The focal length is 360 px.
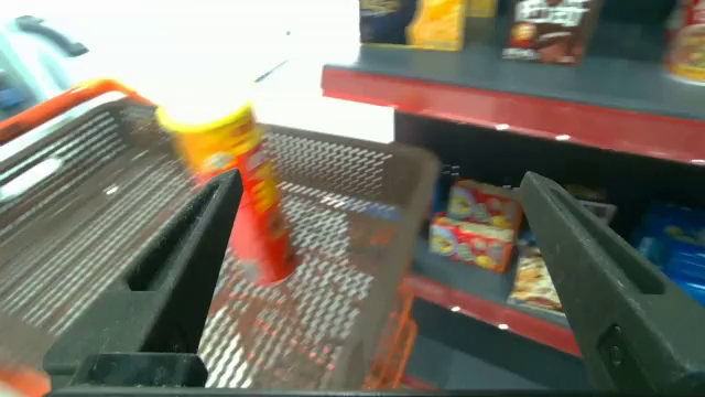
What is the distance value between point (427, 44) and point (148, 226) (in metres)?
0.482

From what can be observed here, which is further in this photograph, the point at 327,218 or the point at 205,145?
the point at 327,218

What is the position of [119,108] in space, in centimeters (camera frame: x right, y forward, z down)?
(-37.6, 58.3, -15.7)

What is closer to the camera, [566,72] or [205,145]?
[205,145]

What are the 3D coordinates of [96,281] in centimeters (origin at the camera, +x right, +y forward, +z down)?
(-32.4, 45.7, 9.5)

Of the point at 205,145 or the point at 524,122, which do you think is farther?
the point at 524,122

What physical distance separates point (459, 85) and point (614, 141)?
18.7 centimetres

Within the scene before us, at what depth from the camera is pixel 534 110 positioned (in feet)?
1.421

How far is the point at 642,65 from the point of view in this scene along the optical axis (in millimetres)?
465

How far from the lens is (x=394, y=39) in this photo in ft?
1.829

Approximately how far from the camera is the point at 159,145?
59.8 centimetres

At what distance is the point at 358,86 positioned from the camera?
1.706 feet

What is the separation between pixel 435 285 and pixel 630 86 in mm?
478

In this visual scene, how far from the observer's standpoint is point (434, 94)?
47.9cm

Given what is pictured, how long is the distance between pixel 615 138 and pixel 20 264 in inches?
29.17

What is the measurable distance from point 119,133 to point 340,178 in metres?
0.390

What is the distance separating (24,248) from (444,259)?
0.713m

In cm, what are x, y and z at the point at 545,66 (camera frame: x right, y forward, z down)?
(26.0, 48.8, -18.8)

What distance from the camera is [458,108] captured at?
0.471 meters

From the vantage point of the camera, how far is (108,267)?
0.470 meters

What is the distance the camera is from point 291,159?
0.528 m
